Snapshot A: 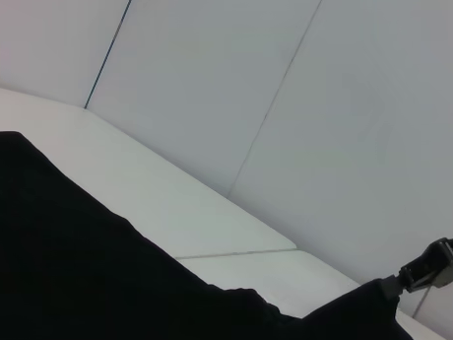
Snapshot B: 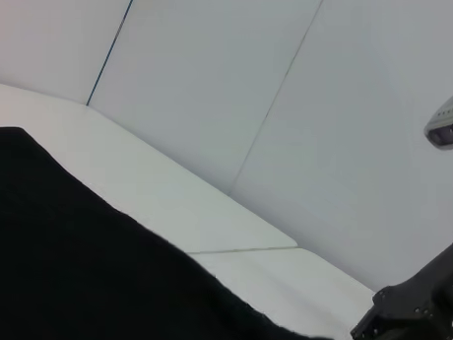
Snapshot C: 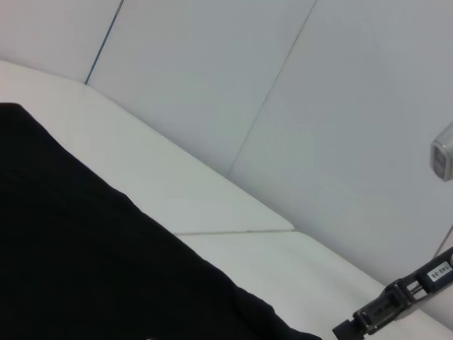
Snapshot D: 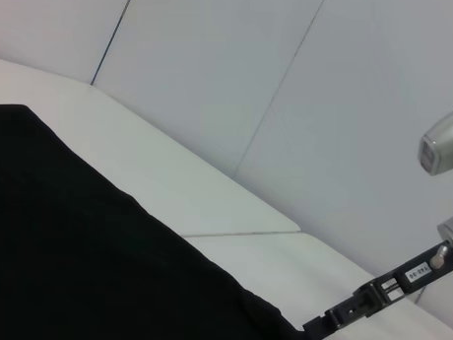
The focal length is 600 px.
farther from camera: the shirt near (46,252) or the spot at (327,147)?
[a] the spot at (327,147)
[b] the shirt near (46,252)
[a]
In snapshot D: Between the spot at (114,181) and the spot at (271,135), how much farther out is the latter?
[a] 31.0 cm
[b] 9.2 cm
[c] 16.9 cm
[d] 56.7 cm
[a]
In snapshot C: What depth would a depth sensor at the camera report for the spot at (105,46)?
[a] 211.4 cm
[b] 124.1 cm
[b]
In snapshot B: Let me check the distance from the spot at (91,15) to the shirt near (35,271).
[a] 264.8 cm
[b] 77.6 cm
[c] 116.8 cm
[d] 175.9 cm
[b]
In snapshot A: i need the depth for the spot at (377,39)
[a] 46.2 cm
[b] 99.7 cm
[b]
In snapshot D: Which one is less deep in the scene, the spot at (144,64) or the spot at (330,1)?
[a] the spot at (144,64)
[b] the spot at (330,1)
[b]
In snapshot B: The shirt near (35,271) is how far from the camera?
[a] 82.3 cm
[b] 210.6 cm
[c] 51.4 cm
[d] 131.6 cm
[c]
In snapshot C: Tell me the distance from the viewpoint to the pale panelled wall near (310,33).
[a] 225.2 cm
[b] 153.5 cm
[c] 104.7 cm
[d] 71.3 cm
[c]
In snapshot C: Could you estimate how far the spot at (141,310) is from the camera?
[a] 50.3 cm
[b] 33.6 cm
[a]
